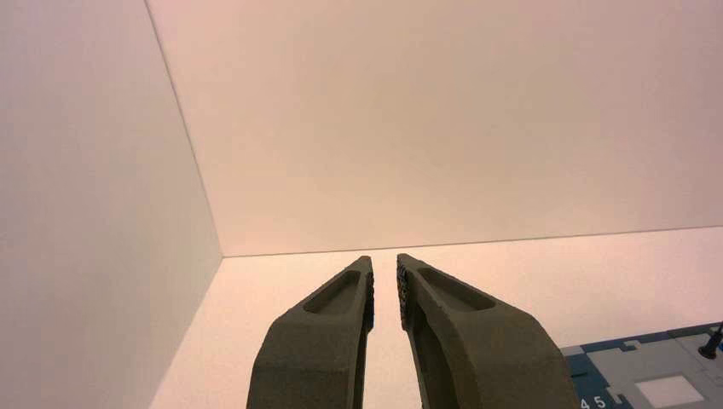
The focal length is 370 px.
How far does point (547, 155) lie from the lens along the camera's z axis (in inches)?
21.00

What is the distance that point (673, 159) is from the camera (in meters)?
0.543

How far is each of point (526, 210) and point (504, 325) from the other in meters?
0.540

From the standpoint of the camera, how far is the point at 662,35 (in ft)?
1.530

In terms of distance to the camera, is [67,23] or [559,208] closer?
[67,23]

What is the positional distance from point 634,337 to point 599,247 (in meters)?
0.197

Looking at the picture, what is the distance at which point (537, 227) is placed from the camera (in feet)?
1.902

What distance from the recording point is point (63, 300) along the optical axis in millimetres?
305

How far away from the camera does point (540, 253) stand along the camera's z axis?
1.816ft

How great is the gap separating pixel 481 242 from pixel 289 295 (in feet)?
1.029

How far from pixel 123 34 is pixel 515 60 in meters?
0.461

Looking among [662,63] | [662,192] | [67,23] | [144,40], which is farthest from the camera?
[662,192]

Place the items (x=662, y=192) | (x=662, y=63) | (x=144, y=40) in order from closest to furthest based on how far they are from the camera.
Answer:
(x=144, y=40) → (x=662, y=63) → (x=662, y=192)

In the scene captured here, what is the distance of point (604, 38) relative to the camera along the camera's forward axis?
0.464 m

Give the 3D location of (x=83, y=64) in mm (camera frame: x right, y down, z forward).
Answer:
(-255, -132, 337)

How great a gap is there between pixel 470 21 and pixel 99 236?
0.471 meters

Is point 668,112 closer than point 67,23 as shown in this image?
No

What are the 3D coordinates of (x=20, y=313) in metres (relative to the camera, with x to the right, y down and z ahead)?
(-0.250, 0.078, 0.269)

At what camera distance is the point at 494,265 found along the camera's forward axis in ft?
1.761

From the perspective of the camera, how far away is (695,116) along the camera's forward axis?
1.693 ft

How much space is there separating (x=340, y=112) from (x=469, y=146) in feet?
0.615

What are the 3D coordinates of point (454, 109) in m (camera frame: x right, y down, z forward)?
(0.127, -0.133, 0.498)

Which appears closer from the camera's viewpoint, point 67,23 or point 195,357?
point 67,23
